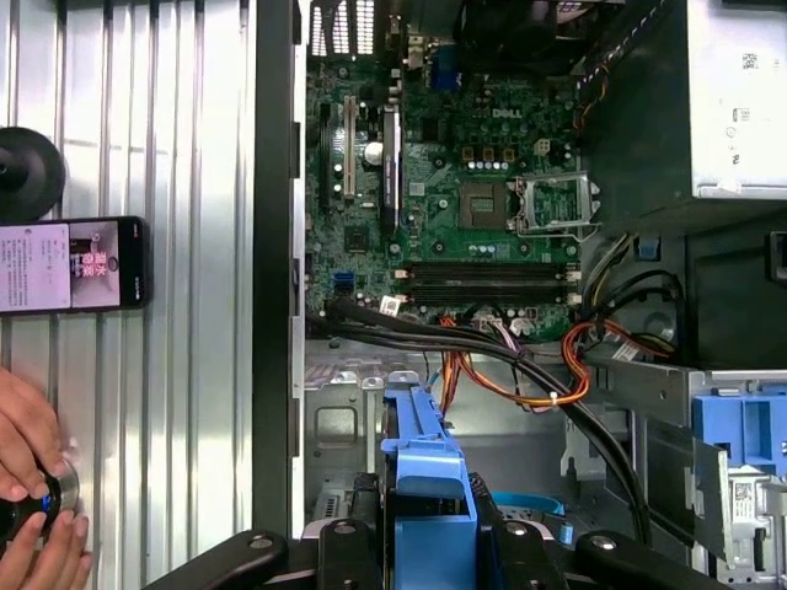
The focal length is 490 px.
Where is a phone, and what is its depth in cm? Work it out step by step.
Pixel: (64, 264)
Opposite edges: (72, 220), (76, 311)
Size in pixels = sqrt((76 - 72)^2 + (311 - 220)^2) = 91 px
True size: about 7.7 cm
Depth = focal length * true size / size in pixels = 490 * 7.7 / 91 = 41.5 cm
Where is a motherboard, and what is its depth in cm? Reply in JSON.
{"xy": [449, 203], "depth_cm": 42.5}
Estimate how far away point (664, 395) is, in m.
0.31
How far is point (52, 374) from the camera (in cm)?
41.7
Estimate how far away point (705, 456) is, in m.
0.27
